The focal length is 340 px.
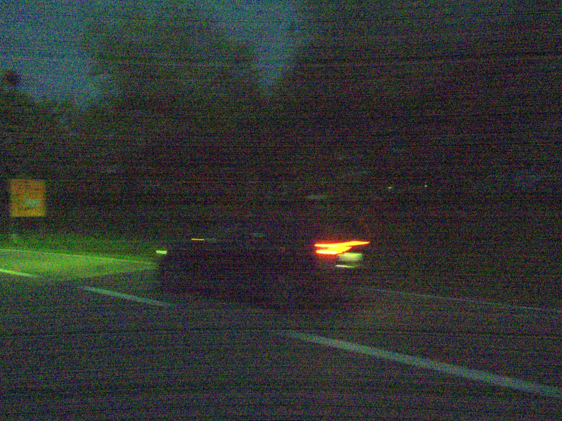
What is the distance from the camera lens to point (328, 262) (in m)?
5.40

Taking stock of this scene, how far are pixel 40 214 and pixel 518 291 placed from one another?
1091 inches

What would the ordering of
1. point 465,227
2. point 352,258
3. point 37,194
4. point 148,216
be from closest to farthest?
1. point 352,258
2. point 465,227
3. point 148,216
4. point 37,194

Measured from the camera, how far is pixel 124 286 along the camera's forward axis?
8.35 meters

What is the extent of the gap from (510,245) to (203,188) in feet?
46.5

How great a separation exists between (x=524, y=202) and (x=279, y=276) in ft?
33.3

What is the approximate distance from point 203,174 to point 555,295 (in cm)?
1481

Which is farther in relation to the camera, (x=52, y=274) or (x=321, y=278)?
(x=52, y=274)

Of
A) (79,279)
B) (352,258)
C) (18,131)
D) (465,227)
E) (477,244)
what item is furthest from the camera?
(18,131)

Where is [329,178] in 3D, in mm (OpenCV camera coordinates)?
(2048, -1302, 14556)

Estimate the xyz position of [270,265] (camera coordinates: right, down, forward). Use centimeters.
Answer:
(-19, 91, 595)

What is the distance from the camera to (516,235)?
10.4 meters

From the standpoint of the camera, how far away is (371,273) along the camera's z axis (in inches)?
219

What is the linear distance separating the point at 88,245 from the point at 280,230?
56.5 ft

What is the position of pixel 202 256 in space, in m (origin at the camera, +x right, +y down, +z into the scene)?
(-1.60, 0.90, 6.89)

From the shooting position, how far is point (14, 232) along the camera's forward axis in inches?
1070

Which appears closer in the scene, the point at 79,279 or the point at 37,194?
the point at 79,279

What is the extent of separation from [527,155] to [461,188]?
88.6 inches

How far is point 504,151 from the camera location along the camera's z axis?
1315cm

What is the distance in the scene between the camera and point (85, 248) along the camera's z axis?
1998 centimetres

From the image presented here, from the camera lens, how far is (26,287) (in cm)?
800

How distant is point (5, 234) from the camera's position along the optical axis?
2824cm

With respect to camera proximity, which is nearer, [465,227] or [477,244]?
[477,244]
